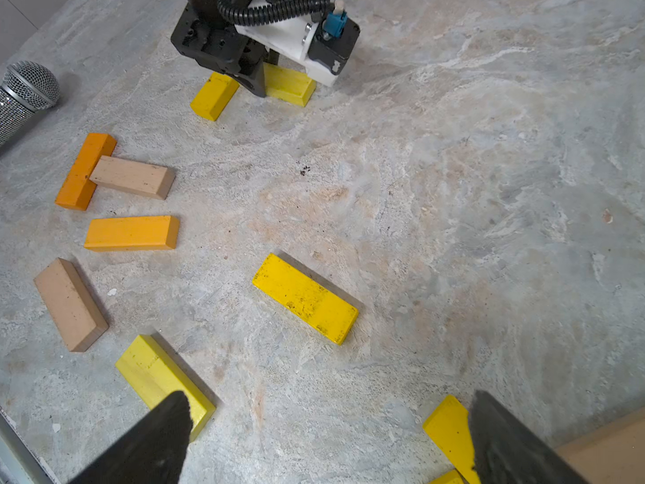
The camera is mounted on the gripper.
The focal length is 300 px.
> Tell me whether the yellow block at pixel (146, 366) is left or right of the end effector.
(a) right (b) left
b
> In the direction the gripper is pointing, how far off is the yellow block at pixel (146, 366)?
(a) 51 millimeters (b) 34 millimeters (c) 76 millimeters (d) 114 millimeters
d
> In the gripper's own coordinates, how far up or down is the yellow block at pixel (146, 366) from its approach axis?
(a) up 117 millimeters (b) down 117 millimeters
b
